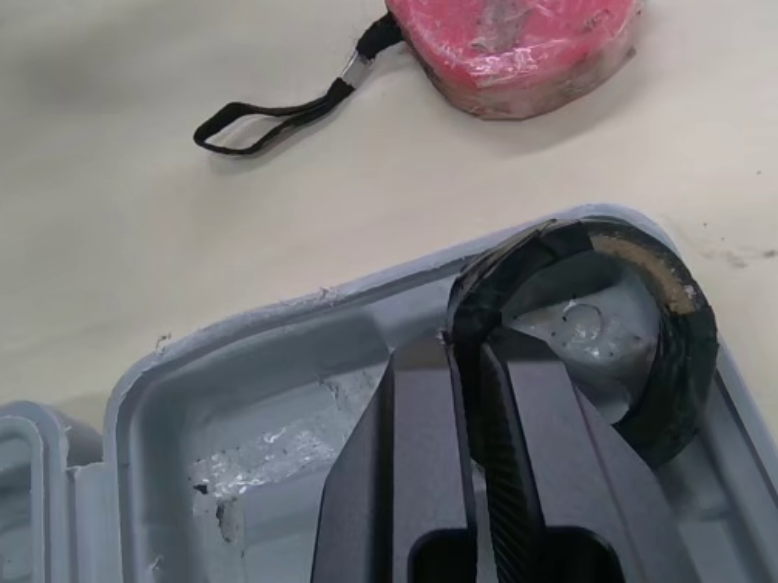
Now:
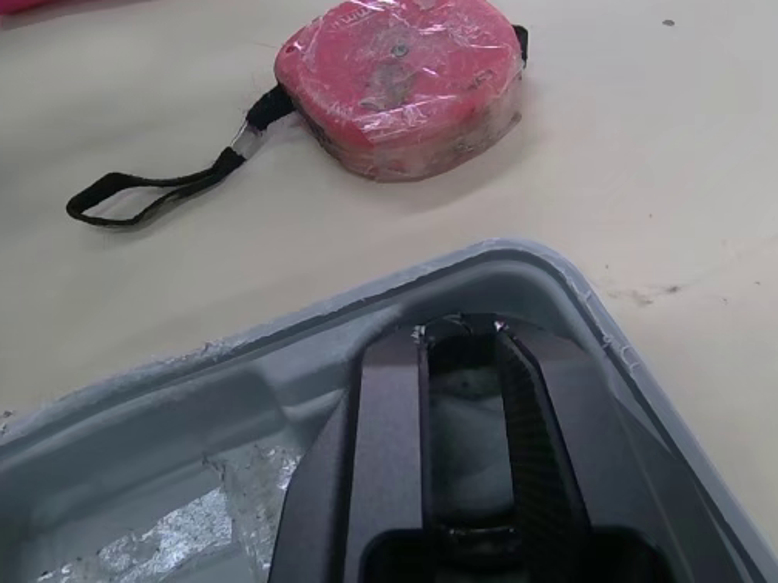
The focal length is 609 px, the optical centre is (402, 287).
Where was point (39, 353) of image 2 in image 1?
[179, 272]
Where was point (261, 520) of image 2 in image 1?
hidden
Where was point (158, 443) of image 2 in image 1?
[283, 365]
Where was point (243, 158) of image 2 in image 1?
[352, 87]
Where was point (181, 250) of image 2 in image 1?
[296, 182]
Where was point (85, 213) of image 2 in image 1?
[208, 141]
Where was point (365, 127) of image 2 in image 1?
[473, 71]
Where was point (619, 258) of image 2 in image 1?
[720, 217]
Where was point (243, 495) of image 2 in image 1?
[353, 416]
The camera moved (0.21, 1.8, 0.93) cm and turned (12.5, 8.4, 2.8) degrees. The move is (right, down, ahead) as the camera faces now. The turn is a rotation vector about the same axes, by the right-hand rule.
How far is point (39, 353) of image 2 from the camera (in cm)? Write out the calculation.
In image 1: (179, 272)
Lens distortion: small
With the camera's turn undone = (179, 272) rotated by (-12.5, -8.4, -2.8) degrees = (68, 425)
Parallax in y = 425 - 353 = 72 px
Pixels from centre = 425 - 287 = 138 px
Depth = (focal length · move down - pixels from centre · move ahead) / parallax = (609 · 1.8 - 138 · 0.93) / 72 = (1096.2 - 128.34) / 72 = 967.86 / 72 = 13.4 cm
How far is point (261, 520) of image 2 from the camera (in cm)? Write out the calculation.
In image 1: hidden, so can't triangulate
Depth by eye ≈ 10.4 cm
